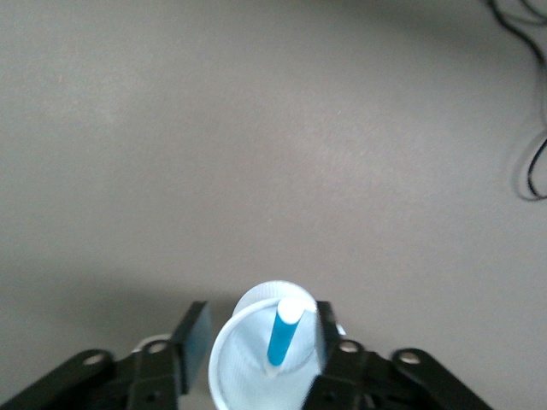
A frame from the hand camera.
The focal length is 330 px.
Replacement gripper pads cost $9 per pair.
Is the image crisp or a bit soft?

A bit soft and grainy

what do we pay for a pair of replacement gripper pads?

A pair of replacement gripper pads costs $9.

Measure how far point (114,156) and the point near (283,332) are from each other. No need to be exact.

24 cm

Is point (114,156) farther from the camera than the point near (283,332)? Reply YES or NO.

YES

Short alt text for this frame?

Gripper holding a white round container

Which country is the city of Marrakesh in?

Morocco

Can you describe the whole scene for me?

A black two-jaw gripper at the bottom of the frame is around a white, round, cup-like object with a blue and white piece in it. Behind it is a plain grey surface, mostly empty. A thin black cable curls in at the upper right.

